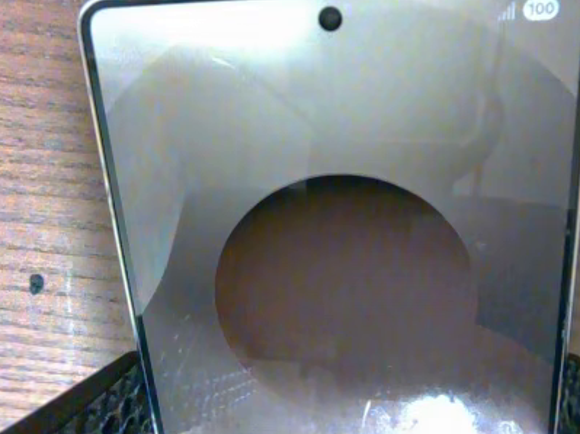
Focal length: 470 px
- For the gripper to line up with the phone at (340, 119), what vertical move in the tool frame is needed?
1) down 5.2 centimeters 2) up 5.2 centimeters
- 2
- how far away is the phone from the camera in this shot
1) 11.6 centimeters 2) 7.8 centimeters 3) 17.5 centimeters 4) 26.2 centimeters
- 2
